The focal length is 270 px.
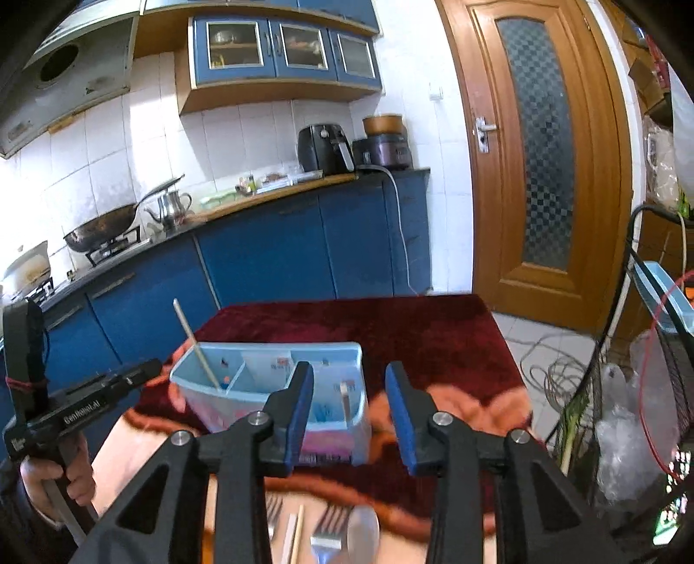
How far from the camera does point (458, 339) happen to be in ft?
1.19

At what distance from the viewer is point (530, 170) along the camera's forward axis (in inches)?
34.96

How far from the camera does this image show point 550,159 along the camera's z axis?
795 millimetres

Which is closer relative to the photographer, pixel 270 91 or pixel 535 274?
pixel 270 91

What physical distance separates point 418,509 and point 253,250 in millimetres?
811

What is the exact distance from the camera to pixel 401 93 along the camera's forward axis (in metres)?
1.16

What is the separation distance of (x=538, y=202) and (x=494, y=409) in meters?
1.15

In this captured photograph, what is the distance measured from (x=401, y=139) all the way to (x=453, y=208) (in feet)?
1.56

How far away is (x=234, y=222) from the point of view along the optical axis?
734 millimetres

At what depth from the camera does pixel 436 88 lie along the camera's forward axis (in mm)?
1017

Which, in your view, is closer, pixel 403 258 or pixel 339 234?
pixel 339 234

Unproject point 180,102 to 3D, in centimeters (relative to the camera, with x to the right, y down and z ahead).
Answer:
(-73.2, -86.9, 74.1)

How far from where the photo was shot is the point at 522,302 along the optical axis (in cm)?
119.0

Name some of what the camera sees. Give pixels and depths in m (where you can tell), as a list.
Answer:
- spoon [362, 536]
- chopstick [295, 538]
- wooden door [542, 160]: 0.824 m
- wok [104, 225]

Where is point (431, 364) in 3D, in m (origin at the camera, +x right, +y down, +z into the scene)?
(0.110, 0.083, 0.332)

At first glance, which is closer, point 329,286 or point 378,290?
point 329,286

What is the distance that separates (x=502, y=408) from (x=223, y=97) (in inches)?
54.25

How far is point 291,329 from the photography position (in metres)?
0.45
